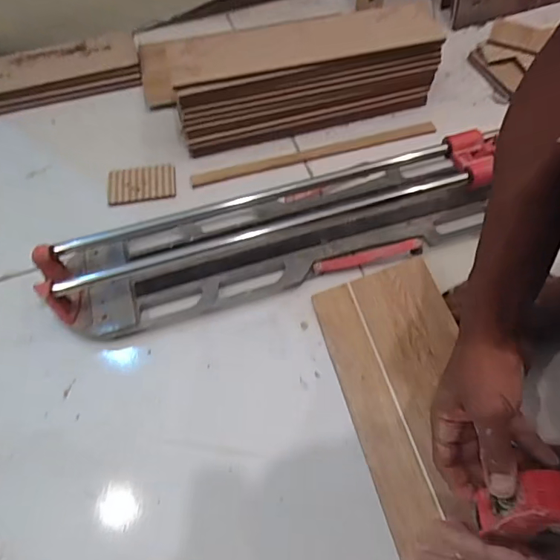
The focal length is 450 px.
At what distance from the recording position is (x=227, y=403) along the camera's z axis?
0.527 metres

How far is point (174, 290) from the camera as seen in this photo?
0.580 meters

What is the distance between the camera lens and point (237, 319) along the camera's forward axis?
0.572 meters

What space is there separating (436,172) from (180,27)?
58.1 centimetres

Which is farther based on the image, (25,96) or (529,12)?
(529,12)

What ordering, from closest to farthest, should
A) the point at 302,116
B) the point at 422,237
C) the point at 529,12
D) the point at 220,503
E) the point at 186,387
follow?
the point at 220,503 → the point at 186,387 → the point at 422,237 → the point at 302,116 → the point at 529,12

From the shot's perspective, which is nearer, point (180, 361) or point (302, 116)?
point (180, 361)

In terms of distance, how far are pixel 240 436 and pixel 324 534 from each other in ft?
0.429

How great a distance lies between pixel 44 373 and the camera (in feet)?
1.801

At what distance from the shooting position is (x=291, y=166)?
70.5cm

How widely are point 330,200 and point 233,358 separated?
26.1 cm

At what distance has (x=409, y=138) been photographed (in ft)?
2.400

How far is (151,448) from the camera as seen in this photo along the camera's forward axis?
50.4cm

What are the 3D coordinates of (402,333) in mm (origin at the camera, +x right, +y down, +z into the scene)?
(146, 63, 542)

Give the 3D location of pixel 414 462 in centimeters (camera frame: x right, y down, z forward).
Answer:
(14.0, 18.9, 47.1)

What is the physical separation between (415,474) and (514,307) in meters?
0.209

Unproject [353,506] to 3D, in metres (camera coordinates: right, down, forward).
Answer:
(0.076, 0.233, 0.467)

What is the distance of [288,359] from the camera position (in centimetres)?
54.9

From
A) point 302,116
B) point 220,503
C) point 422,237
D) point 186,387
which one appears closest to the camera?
point 220,503

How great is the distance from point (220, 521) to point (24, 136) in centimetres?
67.0

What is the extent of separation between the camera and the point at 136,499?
0.477 metres

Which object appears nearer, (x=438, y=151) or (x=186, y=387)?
(x=186, y=387)

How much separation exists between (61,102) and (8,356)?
1.510 ft
